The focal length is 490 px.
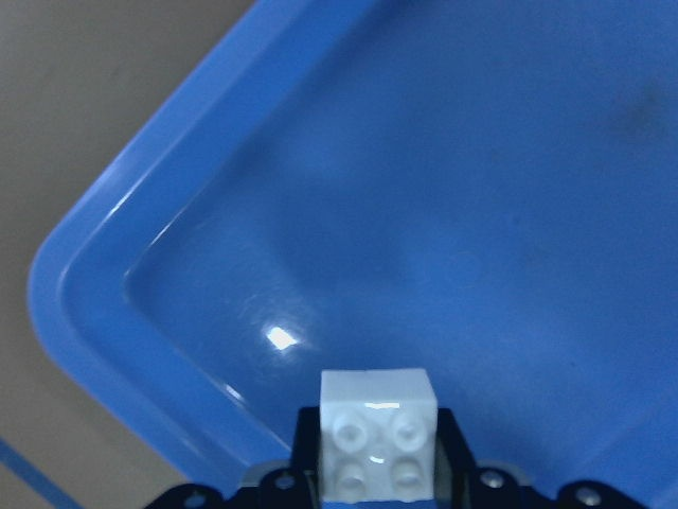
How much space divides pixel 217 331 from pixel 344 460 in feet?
0.344

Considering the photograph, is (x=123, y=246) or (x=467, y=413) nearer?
(x=123, y=246)

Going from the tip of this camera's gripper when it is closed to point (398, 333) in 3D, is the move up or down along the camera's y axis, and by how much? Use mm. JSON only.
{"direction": "up", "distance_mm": 23}

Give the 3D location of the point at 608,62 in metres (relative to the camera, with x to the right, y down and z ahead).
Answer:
(0.110, -0.080, 0.201)

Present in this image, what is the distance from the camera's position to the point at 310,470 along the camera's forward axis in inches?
4.71

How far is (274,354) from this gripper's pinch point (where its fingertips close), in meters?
0.078

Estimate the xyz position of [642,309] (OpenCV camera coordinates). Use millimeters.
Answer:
(133, 23, 217)

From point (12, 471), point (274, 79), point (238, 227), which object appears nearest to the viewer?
point (274, 79)

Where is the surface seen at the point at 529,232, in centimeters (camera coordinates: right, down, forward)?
(8.1, -1.0, 21.2)

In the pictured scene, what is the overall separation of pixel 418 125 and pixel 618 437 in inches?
6.66

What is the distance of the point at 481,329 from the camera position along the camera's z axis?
0.719ft

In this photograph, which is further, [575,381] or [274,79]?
[575,381]

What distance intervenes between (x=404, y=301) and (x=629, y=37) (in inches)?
5.63

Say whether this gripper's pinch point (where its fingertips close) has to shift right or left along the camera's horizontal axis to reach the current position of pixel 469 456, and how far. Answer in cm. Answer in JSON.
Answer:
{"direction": "right", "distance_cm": 2.0}

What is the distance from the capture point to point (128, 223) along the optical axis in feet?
0.638

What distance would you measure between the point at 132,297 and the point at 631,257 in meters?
0.221

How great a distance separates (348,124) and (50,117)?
12.8cm

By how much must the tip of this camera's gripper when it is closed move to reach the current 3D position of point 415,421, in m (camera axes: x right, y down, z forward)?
(0.008, -0.012, -0.024)

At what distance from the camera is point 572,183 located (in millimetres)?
209

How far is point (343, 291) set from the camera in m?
0.219

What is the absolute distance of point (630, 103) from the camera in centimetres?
20.4

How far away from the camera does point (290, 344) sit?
223 mm

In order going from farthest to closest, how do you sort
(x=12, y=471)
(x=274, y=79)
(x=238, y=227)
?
(x=12, y=471) > (x=238, y=227) > (x=274, y=79)

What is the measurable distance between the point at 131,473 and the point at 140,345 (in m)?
0.070

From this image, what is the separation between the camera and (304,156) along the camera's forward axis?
0.690ft

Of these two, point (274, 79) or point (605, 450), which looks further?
point (605, 450)

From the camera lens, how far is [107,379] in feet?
0.647
